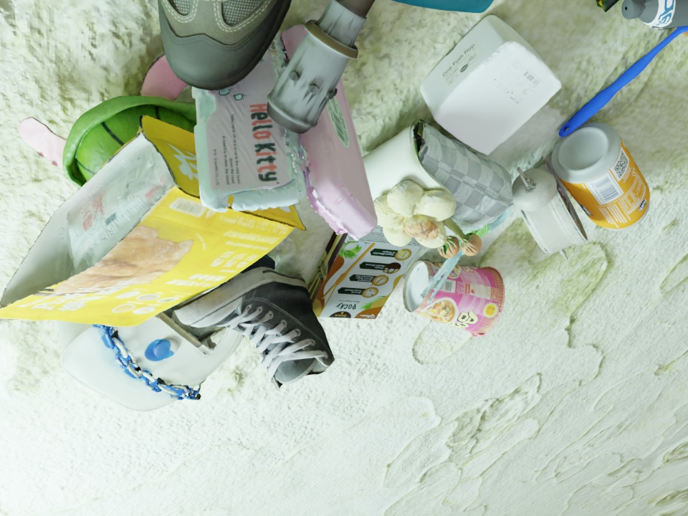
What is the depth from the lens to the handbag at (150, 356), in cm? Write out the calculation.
Edges: (60, 354), (242, 337)
True span across the view ≈ 21.9 cm
Apparent span = √((242 - 60)² + (354 - 337)²) = 183 px
Focal length ≈ 660 px
Distance from the camera = focal length × true span / apparent span = 660 × 21.9 / 183 = 79.0 cm
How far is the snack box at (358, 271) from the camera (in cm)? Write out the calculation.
Edges: (316, 314), (421, 248)
True span across the view ≈ 15.5 cm
Apparent span = √((421 - 316)² + (314 - 248)²) = 124 px
Distance from the camera = focal length × true span / apparent span = 660 × 15.5 / 124 = 82.5 cm
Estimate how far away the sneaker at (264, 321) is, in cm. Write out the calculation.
Edges: (213, 289), (331, 364)
True span across the view ≈ 15.5 cm
Apparent span = √((331 - 213)² + (364 - 289)²) = 140 px
Distance from the camera = focal length × true span / apparent span = 660 × 15.5 / 140 = 73.1 cm
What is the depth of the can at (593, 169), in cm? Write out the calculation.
Edges: (572, 132), (631, 225)
True span across the view ≈ 13.1 cm
Apparent span = √((631 - 572)² + (225 - 132)²) = 110 px
Distance from the camera = focal length × true span / apparent span = 660 × 13.1 / 110 = 78.6 cm
